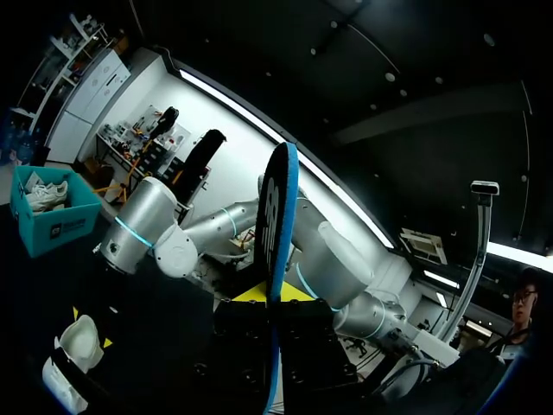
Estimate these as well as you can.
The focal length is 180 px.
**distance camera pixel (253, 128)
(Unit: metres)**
3.092

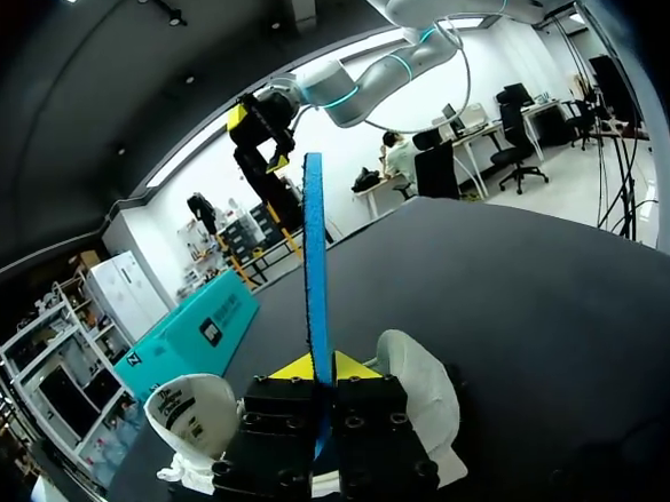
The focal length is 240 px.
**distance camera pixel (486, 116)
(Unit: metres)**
2.791

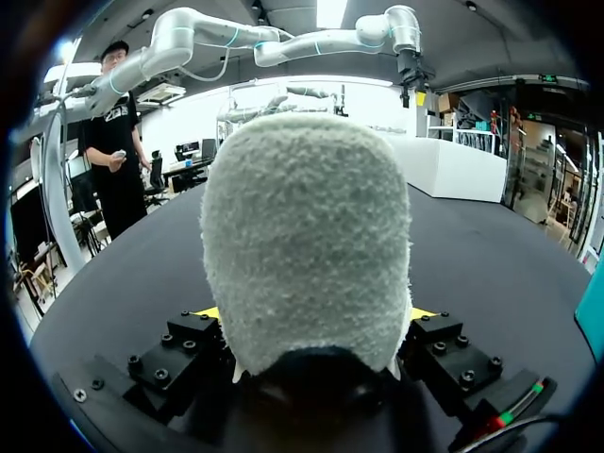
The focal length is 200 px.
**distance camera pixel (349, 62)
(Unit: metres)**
3.321

